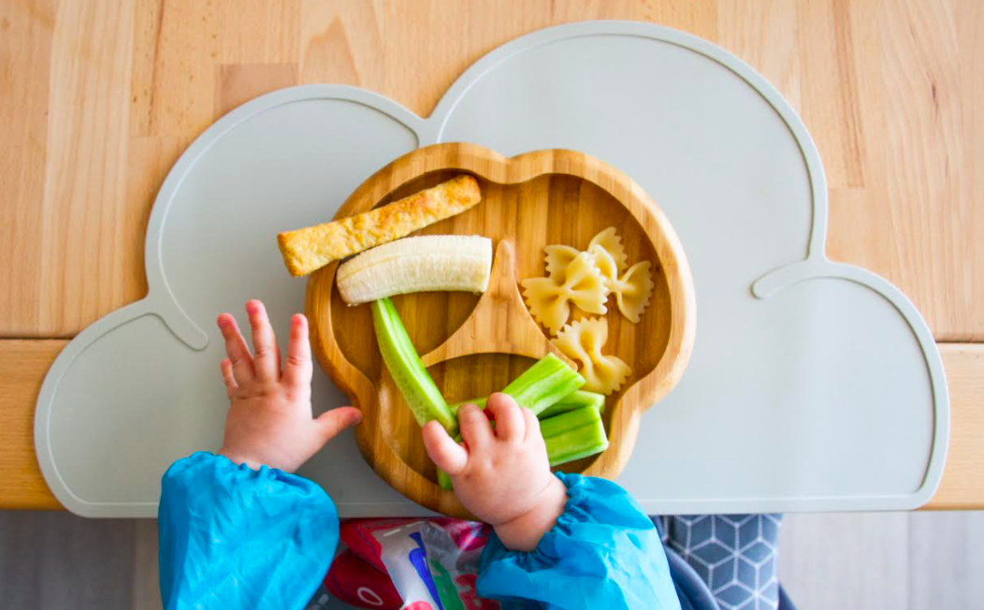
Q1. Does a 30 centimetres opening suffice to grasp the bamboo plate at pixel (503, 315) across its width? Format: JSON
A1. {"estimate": true}

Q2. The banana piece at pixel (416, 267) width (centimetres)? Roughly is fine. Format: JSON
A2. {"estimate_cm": 3}

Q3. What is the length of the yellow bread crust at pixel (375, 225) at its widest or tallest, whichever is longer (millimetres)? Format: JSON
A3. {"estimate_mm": 101}

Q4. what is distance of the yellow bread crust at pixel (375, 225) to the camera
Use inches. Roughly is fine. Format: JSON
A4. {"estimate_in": 19}

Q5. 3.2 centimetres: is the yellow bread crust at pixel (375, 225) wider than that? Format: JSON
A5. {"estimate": false}

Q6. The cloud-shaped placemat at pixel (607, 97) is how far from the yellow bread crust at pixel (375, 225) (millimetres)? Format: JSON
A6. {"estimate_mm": 147}

